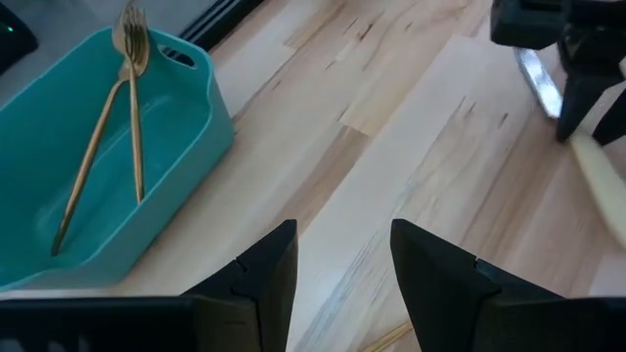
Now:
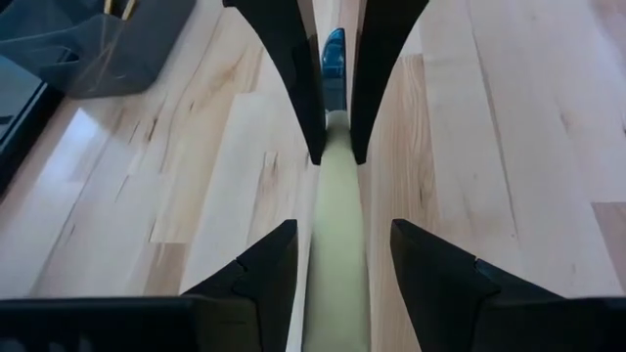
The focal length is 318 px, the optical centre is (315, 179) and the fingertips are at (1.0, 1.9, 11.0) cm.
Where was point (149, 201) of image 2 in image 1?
[347, 89]
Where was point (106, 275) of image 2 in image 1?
[292, 135]
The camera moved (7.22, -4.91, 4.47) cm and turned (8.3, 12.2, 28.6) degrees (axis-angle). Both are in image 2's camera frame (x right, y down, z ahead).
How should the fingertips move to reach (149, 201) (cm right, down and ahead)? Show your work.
Same point in image 1: (347, 89)
Lens distortion: small
With the camera's turn undone = (347, 89) rotated by (-8.3, -12.2, -28.6) degrees = (247, 147)
Parallax in x = 247 - 149 = 98 px
Pixels from centre = 247 - 315 = -68 px
Depth = (focal length * move right - pixels from centre * move ahead) / parallax = (318 * 7.22 - (-68) * 4.47) / 98 = (2295.96 - (-303.96)) / 98 = 2599.92 / 98 = 26.5 cm
Right of the camera: about -14.0 cm
Down from the camera: about 1.9 cm
Offset = (right, down, depth) - fingertips = (-14.0, 1.9, 26.5) - (1.0, 1.9, 11.0) = (-15.0, 0.0, 15.5) cm
Between the fingers? no
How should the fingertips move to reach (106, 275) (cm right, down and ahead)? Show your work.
Same point in image 1: (292, 135)
Lens distortion: small
With the camera's turn undone = (292, 135) rotated by (-8.3, -12.2, -28.6) degrees = (217, 213)
Parallax in x = 217 - 106 = 111 px
Pixels from centre = 217 - 315 = -98 px
Depth = (focal length * move right - pixels from centre * move ahead) / parallax = (318 * 7.22 - (-98) * 4.47) / 111 = (2295.96 - (-438.06)) / 111 = 2734.02 / 111 = 24.6 cm
Right of the camera: about -16.4 cm
Down from the camera: about 7.6 cm
Offset = (right, down, depth) - fingertips = (-16.4, 7.6, 24.6) - (1.0, 1.9, 11.0) = (-17.4, 5.7, 13.6) cm
Between the fingers? no
